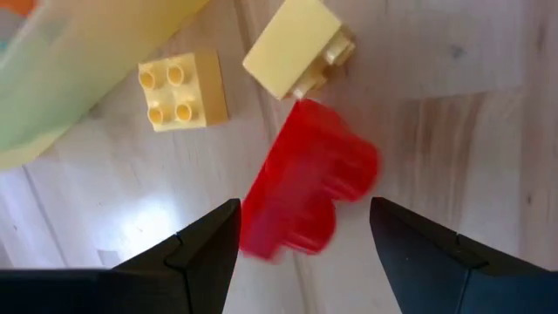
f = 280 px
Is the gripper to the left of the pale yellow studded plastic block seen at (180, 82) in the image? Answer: No.
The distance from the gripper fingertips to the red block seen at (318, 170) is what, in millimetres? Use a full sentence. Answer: The red block seen at (318, 170) is located 17 mm from the end effector's fingertips.
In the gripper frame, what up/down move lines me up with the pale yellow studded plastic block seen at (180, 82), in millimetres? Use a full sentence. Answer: The up/down move of the end effector in its own frame that lines it up with the pale yellow studded plastic block seen at (180, 82) is 45 mm up.
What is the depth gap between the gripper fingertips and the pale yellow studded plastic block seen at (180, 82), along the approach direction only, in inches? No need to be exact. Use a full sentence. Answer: The forward distance from the fingertips along the gripper's pointing direction to the pale yellow studded plastic block seen at (180, 82) is 1 in.
